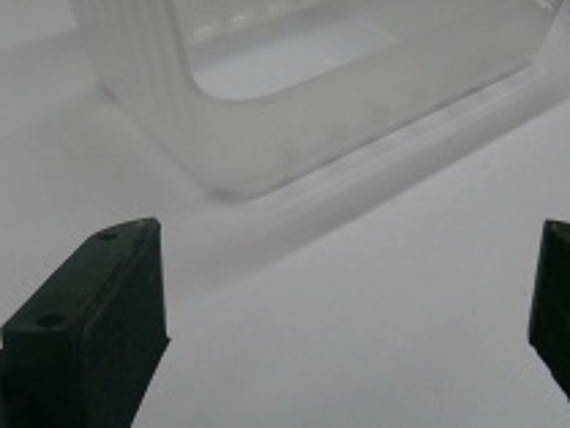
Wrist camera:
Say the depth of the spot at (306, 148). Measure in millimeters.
240 mm, roughly.

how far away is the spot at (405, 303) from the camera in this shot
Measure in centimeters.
Approximately 20.8 cm.

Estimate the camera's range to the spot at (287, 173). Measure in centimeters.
Maybe 24.4 cm.

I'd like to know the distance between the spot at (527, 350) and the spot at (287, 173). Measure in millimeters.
It comes to 112 mm.

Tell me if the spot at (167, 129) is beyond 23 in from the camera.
No

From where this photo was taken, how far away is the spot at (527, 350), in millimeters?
197 mm from the camera.

